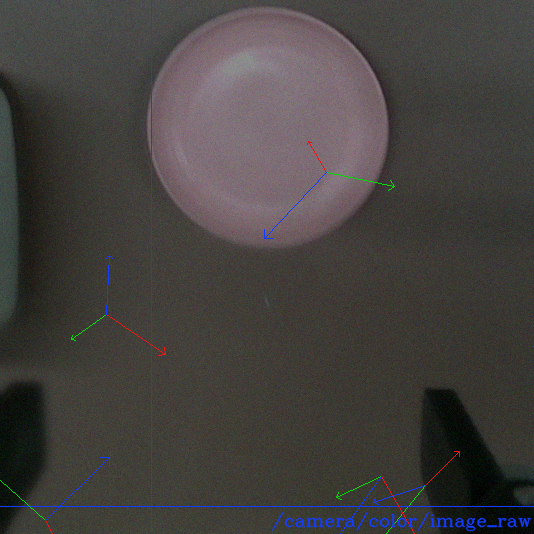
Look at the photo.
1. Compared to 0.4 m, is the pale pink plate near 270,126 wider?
no
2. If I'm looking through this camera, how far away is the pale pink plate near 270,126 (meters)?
0.545 m
